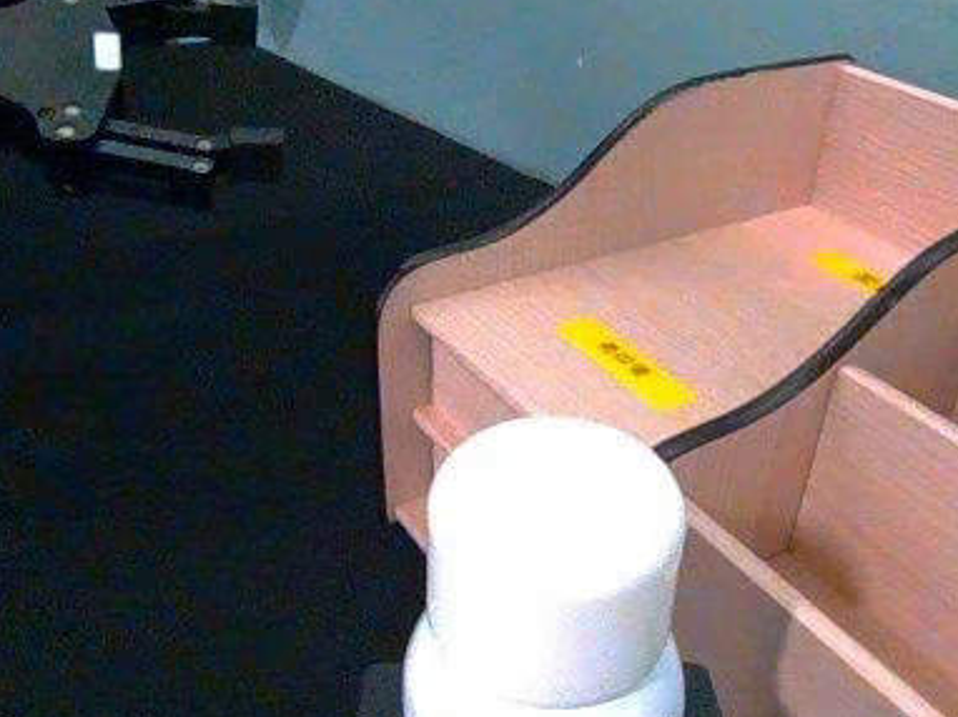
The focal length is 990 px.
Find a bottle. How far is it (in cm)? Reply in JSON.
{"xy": [542, 688], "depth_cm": 12.3}
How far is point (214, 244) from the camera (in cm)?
51.8
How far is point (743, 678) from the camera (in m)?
0.209
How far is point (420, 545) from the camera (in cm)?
33.0
